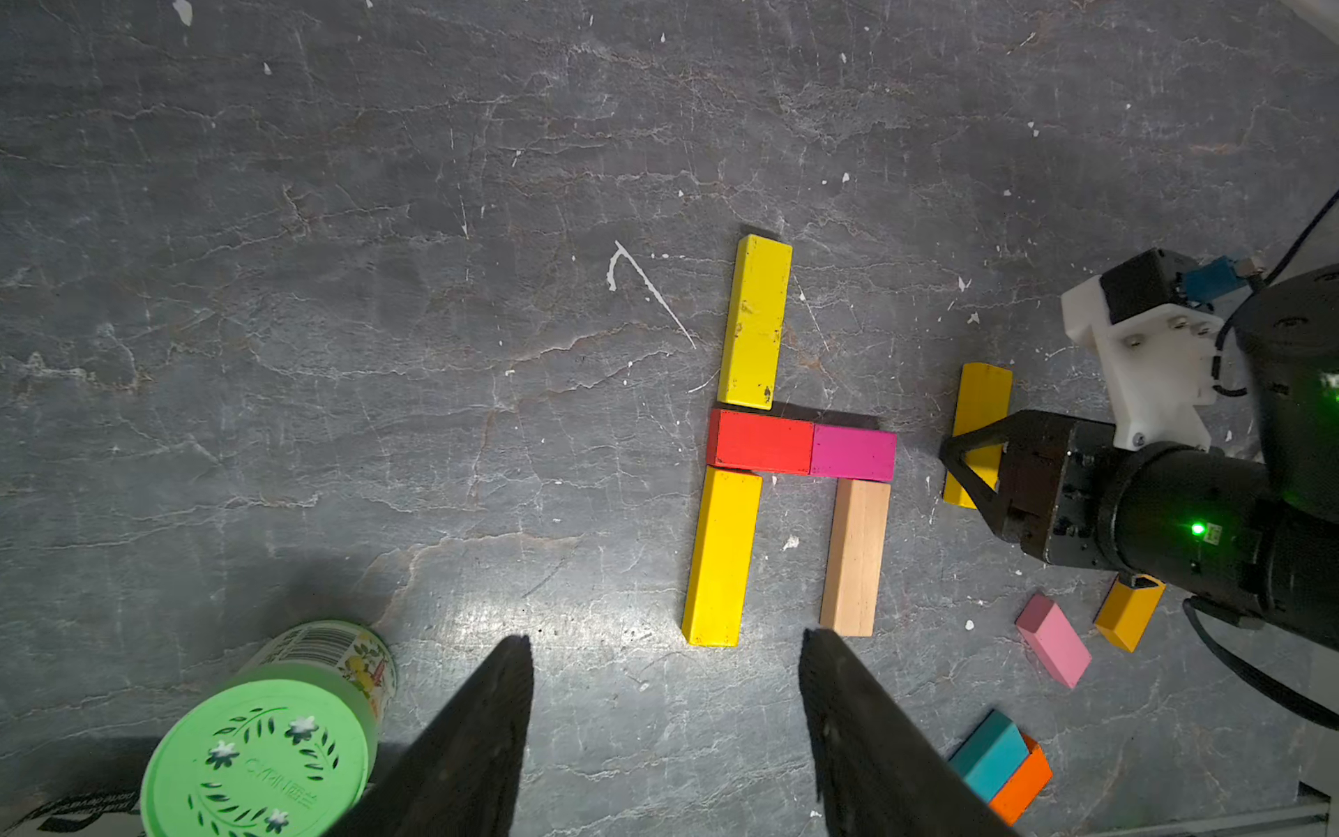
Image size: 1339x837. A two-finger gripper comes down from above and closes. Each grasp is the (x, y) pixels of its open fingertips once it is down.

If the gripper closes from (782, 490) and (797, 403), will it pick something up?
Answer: Yes

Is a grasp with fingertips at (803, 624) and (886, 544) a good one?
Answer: No

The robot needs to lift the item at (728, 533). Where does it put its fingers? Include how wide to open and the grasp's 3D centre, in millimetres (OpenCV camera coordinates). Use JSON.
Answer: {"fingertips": [[678, 521], [763, 527]], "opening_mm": 53, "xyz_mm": [31, 65, 268]}

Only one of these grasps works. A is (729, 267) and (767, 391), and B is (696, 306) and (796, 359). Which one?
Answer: B

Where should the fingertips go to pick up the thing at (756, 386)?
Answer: [[709, 315], [787, 333]]

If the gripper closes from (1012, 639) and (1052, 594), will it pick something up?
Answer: Yes

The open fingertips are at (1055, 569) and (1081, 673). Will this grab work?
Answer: No

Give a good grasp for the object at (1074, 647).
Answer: [[1024, 669], [1067, 611]]

